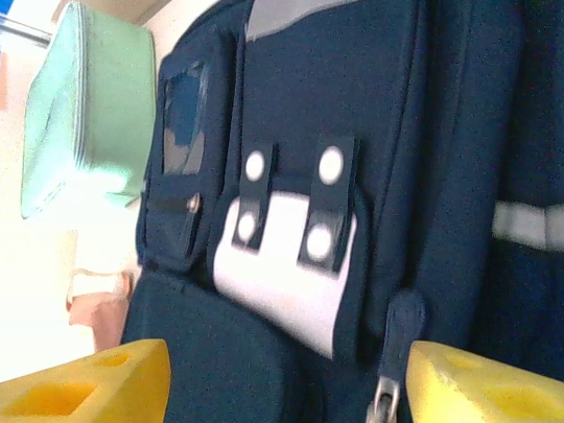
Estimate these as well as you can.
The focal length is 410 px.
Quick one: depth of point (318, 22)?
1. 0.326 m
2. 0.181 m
2
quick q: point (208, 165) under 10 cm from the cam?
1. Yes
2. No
2
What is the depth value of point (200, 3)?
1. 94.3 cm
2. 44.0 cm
2
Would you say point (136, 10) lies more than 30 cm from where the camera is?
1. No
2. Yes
2
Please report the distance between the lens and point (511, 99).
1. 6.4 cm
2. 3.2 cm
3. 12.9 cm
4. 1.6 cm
3
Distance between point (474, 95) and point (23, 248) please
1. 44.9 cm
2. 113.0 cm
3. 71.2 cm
3
